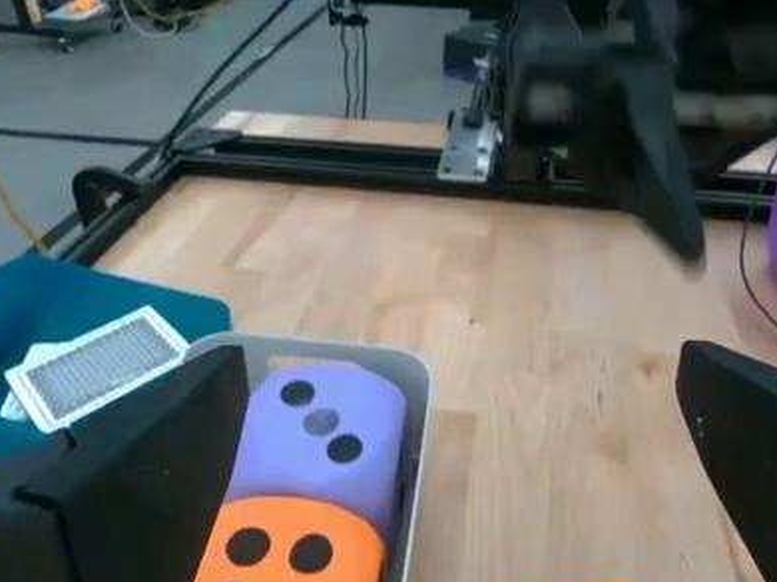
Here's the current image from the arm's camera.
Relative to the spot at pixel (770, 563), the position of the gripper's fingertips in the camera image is higher.
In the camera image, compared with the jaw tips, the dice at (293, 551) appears lower.
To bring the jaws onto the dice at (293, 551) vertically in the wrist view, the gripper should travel 141 millimetres down.
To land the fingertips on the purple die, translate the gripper 46 millimetres to the left, 130 millimetres down and 147 millimetres forward.
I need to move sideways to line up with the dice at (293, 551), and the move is 52 millimetres to the left.
